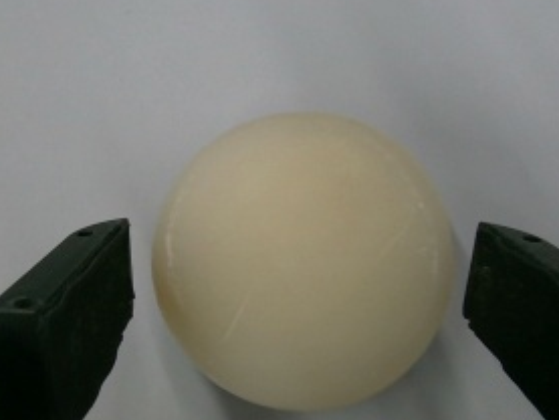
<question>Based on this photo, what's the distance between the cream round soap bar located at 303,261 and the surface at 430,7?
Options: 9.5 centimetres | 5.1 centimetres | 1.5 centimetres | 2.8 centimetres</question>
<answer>9.5 centimetres</answer>
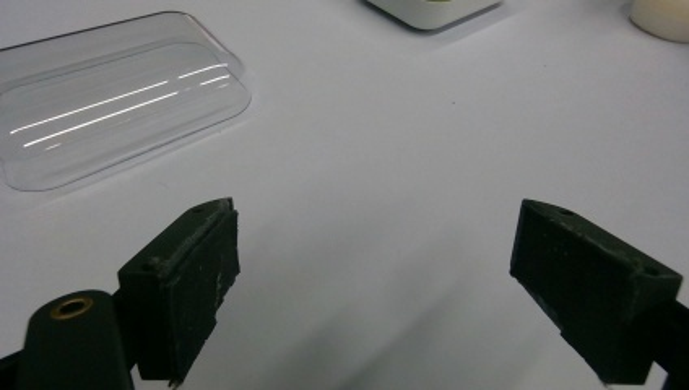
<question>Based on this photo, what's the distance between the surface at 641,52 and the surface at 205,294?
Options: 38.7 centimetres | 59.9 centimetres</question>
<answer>38.7 centimetres</answer>
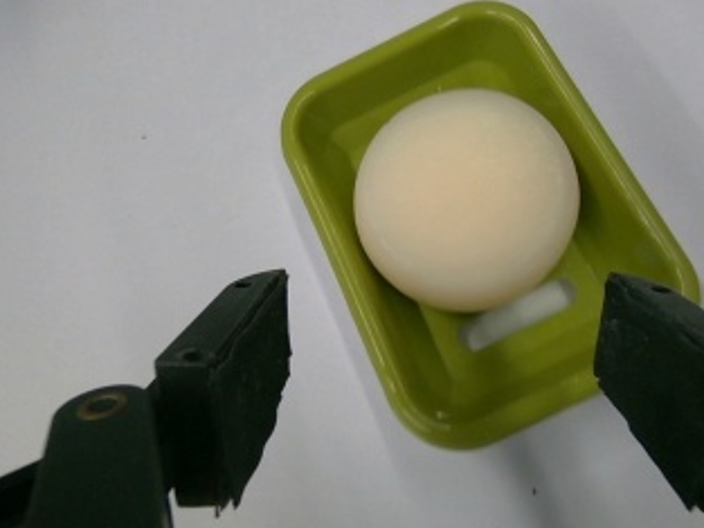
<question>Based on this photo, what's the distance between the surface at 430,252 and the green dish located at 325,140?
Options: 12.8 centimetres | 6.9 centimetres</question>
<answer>6.9 centimetres</answer>
